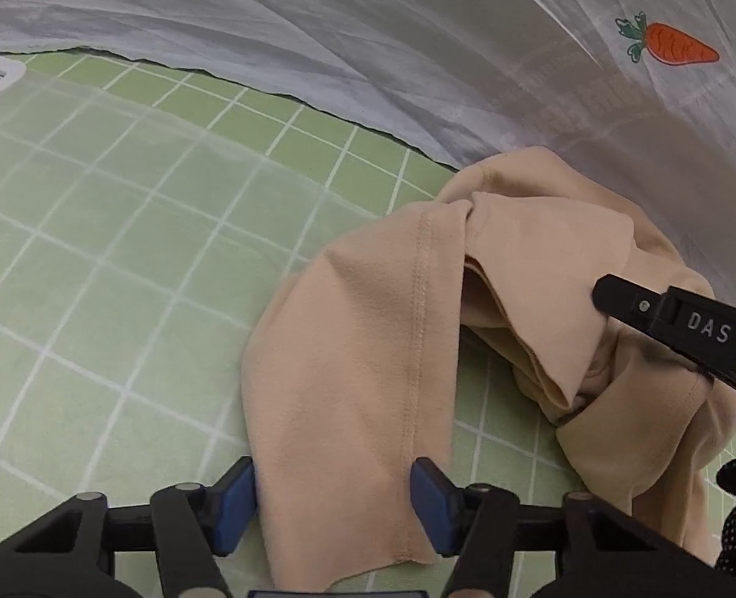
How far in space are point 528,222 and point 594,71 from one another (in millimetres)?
140

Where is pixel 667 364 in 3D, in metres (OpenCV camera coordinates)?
(0.137, 0.025, 0.174)

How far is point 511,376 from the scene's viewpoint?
23.5 cm

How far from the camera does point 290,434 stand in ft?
0.472

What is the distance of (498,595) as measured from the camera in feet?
0.186

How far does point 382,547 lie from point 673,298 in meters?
0.146

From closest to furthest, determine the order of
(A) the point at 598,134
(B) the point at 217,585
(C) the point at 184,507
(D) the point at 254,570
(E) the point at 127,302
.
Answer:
(B) the point at 217,585, (C) the point at 184,507, (D) the point at 254,570, (E) the point at 127,302, (A) the point at 598,134

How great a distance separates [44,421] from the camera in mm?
130

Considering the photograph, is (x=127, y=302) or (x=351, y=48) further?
(x=351, y=48)

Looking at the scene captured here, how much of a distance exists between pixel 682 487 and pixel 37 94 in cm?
41.9

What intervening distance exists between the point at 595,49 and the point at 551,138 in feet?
0.269

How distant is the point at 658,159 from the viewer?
0.279 metres

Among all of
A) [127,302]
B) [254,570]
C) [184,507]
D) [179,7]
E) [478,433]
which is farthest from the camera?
[179,7]

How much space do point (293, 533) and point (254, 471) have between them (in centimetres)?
2.4

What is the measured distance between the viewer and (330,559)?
13.7 centimetres

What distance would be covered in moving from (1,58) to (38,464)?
268 millimetres

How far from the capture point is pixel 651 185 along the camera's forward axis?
0.984 ft

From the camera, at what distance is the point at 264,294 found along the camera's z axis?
196 millimetres

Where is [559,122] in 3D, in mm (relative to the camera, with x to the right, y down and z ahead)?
(137, -130, 291)

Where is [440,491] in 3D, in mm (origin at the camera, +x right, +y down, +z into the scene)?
(19, 49, 109)

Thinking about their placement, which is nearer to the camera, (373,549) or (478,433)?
(373,549)

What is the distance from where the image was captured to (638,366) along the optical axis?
7.22 inches
